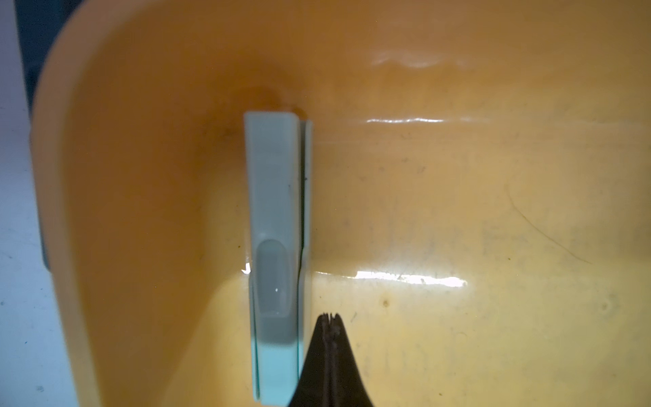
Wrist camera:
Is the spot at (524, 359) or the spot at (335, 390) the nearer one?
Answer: The spot at (335, 390) is in front.
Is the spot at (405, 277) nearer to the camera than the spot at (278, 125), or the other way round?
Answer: The spot at (278, 125).
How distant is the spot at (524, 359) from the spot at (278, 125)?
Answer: 198 mm or so.
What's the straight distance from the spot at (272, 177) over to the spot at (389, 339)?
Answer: It's about 122 mm.
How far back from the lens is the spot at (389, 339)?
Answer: That's 143 mm.
